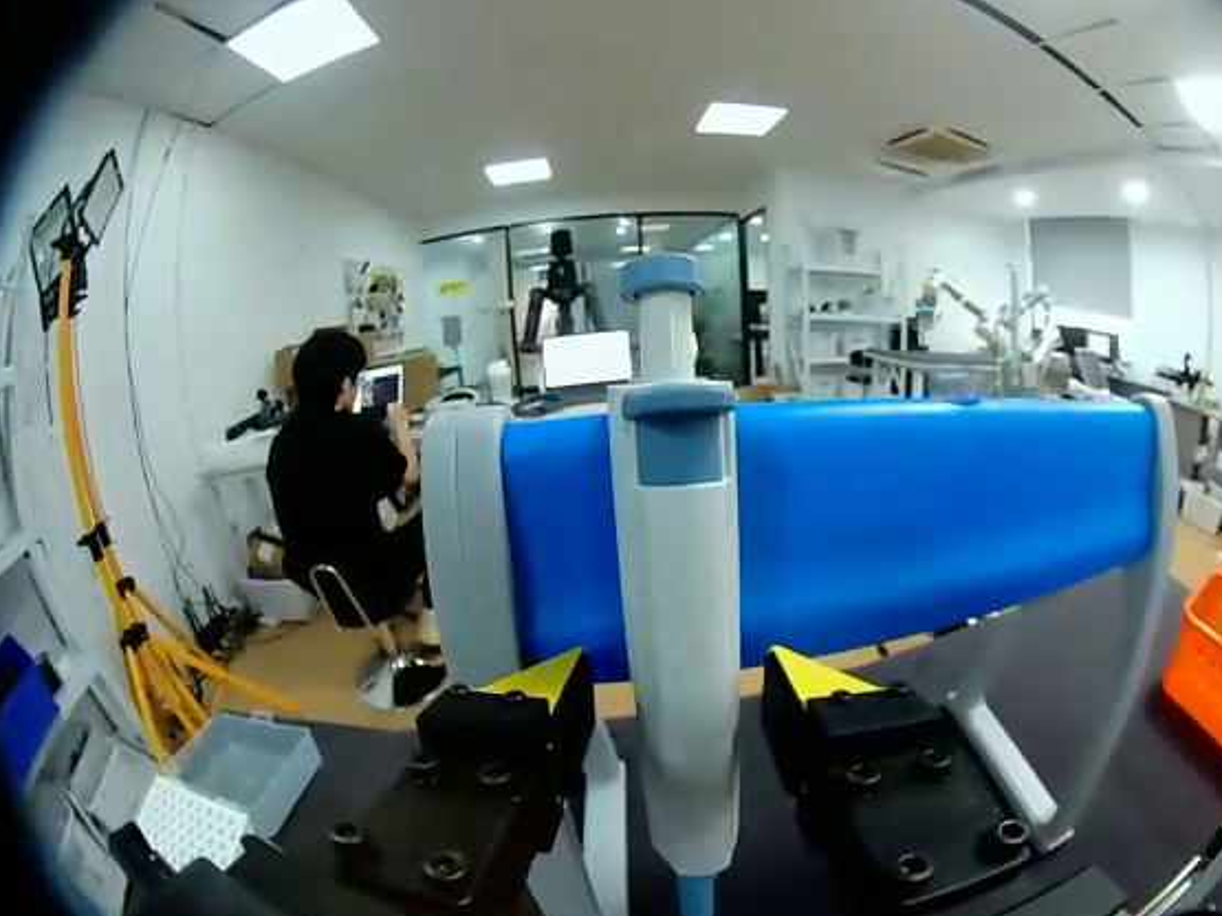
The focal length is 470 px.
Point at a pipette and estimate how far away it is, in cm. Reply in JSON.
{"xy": [679, 566], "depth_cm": 8.0}
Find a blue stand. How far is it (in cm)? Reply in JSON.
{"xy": [917, 525], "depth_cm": 11.5}
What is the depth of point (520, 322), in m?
5.298
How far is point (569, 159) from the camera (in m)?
3.598
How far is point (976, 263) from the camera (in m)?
4.273
